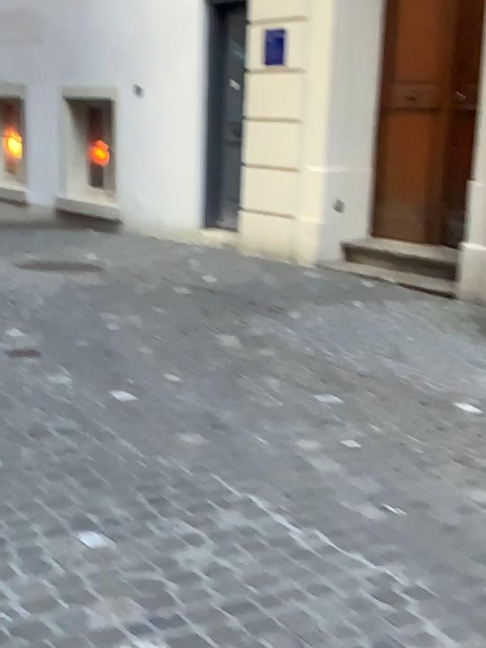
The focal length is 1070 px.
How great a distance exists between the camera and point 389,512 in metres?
3.65

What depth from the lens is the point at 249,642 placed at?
2.60 m

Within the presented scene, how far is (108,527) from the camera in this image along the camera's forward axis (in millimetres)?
3202

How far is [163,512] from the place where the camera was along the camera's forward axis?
338cm

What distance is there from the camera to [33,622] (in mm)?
2582
